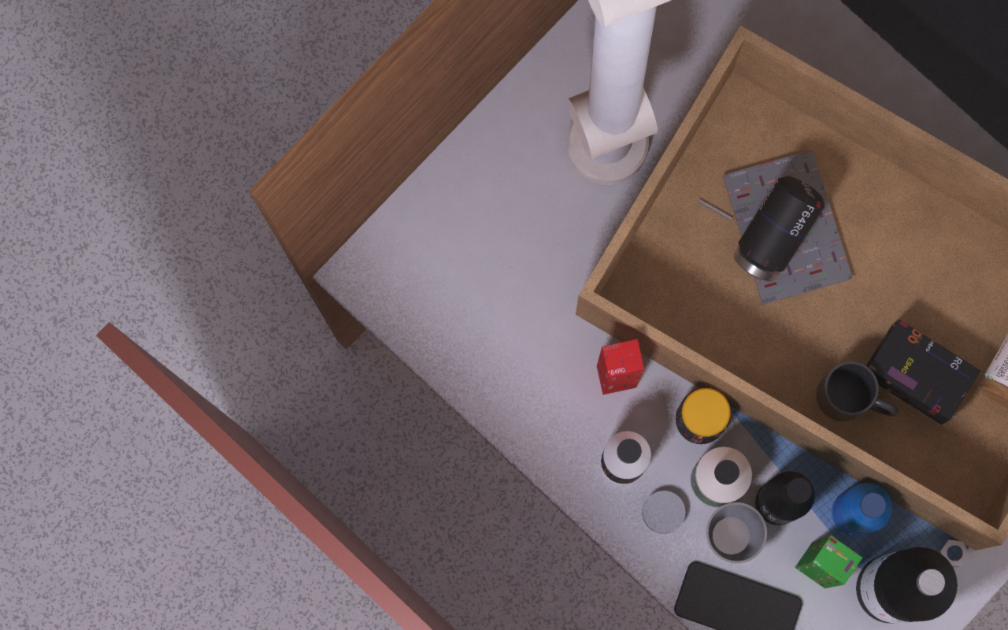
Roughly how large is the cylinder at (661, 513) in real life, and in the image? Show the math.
Physical size ≈ 5.5 cm
Edges: (648, 527), (678, 497)
Size in pixels = √((678 - 648)² + (527 - 497)²) = 42 px
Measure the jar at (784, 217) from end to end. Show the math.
Physical size ≈ 13.4 cm
Edges: (750, 273), (806, 184)
Size in pixels = √((806 - 750)² + (273 - 184)²) = 105 px
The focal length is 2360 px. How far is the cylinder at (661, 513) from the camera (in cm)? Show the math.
Distance from the camera = focal length × physical size / size in pixels = 2360 × 5.5 / 42 = 309.0 cm
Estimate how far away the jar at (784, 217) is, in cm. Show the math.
Distance from the camera = focal length × physical size / size in pixels = 2360 × 13.4 / 105 = 301.2 cm
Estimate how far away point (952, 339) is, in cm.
308.2
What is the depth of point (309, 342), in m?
3.80
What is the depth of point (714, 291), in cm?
309.3
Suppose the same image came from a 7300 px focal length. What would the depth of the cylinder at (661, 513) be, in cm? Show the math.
Distance from the camera = focal length × physical size / size in pixels = 7300 × 5.5 / 42 = 956.0 cm
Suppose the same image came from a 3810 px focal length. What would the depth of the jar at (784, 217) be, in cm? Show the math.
Distance from the camera = focal length × physical size / size in pixels = 3810 × 13.4 / 105 = 486.2 cm
